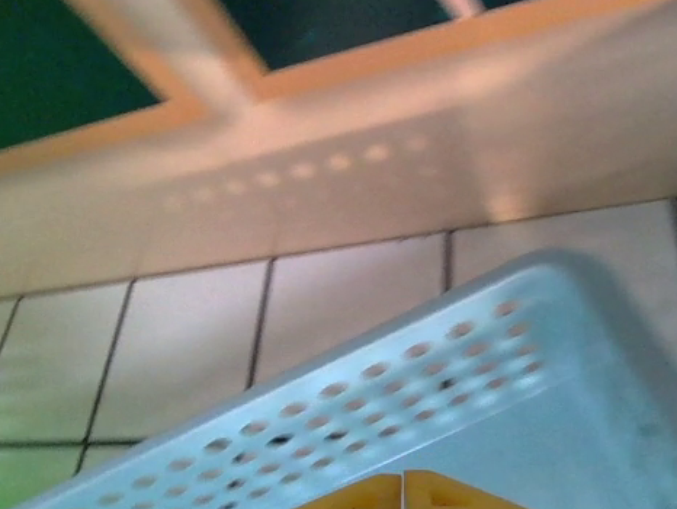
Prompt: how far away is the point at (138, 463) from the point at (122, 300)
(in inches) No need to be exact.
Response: about 7 inches

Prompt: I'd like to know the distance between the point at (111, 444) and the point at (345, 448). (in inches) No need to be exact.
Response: about 6 inches

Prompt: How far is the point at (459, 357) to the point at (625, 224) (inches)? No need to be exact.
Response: about 4 inches

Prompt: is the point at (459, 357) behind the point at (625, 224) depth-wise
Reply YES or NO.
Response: NO

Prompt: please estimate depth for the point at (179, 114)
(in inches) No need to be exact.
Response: about 9 inches

